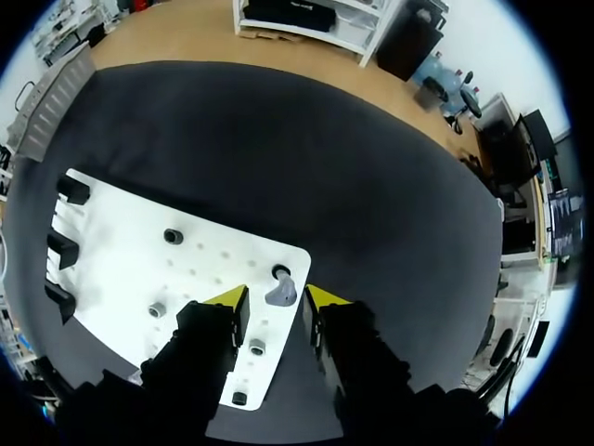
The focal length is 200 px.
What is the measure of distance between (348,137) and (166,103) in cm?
19.3

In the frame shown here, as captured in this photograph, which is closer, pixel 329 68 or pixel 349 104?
pixel 349 104

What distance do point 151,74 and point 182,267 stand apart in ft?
0.820

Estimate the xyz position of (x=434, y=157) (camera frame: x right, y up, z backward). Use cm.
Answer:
(18.6, 7.4, -18.2)

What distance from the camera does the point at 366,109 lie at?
0.590 ft

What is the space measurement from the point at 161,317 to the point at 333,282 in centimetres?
14.0

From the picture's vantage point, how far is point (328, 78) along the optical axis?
1.112 m

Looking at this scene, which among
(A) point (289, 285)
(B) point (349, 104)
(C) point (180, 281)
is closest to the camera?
(A) point (289, 285)

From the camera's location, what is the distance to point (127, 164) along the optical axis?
141 mm

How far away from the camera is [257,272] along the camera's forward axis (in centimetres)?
13.3

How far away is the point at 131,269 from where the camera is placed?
0.396 feet

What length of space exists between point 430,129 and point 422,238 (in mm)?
1634

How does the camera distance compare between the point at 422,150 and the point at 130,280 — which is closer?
the point at 130,280

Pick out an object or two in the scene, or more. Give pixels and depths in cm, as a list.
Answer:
- small grey earbud (281,292): 10.2 cm

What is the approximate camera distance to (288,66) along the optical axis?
1.096 m

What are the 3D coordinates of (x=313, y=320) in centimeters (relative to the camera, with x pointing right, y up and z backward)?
(1.4, -5.2, -8.9)

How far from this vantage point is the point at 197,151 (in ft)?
0.495

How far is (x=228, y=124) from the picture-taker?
15.8cm
